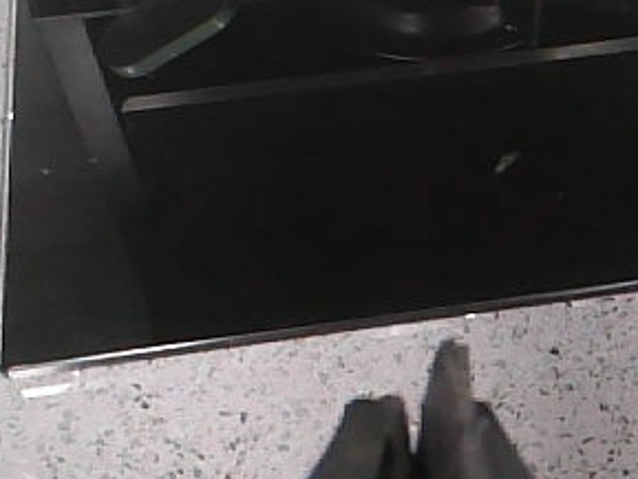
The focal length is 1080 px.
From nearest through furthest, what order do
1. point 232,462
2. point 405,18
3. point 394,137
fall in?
point 232,462 → point 394,137 → point 405,18

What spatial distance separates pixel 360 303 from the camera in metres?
0.302

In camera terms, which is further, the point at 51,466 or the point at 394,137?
the point at 394,137

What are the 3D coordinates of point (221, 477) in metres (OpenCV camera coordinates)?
(-0.024, 0.061, 0.280)

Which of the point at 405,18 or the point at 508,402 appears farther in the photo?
the point at 405,18

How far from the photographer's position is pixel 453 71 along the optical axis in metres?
0.343

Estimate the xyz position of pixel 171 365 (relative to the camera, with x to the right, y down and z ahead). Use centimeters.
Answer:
(-3.9, 3.4, 29.8)

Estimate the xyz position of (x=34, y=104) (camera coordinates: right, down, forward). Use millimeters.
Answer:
(-88, -42, 348)

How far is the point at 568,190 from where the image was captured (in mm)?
316

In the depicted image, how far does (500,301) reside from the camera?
0.981 feet

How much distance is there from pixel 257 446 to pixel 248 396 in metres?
0.015

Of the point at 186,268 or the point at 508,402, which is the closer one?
the point at 508,402

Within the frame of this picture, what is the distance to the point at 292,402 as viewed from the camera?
11.38 inches

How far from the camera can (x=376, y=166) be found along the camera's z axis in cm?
32.6

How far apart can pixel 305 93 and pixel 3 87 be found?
0.314ft

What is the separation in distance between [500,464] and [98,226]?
23.8 cm

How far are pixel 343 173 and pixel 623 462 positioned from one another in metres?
0.117

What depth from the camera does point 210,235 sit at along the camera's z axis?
0.318m

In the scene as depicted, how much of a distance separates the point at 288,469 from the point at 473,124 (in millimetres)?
121

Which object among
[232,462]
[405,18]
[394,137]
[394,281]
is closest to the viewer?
[232,462]

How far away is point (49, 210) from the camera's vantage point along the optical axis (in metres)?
0.326

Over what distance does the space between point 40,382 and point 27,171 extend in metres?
0.070

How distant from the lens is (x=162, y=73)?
0.351 metres
